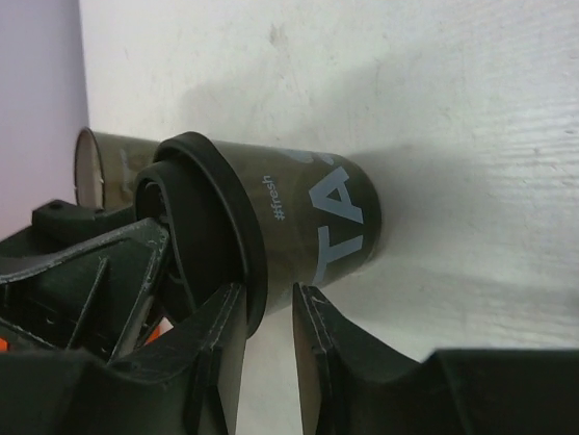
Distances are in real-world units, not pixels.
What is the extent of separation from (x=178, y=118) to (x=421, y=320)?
0.948 ft

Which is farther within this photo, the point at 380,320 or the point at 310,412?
the point at 380,320

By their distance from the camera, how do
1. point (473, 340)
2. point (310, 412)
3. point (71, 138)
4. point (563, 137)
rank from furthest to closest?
point (71, 138) > point (473, 340) > point (563, 137) > point (310, 412)

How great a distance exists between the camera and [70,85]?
0.656 m

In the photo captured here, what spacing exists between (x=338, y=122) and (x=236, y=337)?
0.147m

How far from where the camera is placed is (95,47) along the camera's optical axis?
57.9cm

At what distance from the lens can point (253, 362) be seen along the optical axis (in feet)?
1.023

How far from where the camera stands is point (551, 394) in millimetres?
32

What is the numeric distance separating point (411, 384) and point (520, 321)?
0.147 metres

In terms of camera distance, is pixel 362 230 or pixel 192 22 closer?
pixel 362 230

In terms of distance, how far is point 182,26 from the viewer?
36.6 centimetres

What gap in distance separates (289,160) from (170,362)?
115 millimetres

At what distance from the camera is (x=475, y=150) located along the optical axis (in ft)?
0.568

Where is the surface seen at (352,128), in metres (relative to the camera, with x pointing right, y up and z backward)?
(0.034, 0.048, -0.223)

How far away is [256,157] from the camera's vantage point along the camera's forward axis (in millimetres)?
162

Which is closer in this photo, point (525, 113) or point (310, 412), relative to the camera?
point (310, 412)

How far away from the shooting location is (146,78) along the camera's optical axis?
43.9 centimetres

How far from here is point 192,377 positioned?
0.221ft

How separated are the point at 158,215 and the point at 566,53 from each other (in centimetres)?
16.5

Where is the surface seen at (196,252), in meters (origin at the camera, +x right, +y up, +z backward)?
(-0.031, -0.012, -0.138)

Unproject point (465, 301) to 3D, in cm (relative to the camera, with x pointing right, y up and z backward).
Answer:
(7.6, -3.6, -18.0)

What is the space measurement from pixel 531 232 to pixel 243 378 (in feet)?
0.800

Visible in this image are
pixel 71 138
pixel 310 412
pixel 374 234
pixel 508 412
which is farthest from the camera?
pixel 71 138
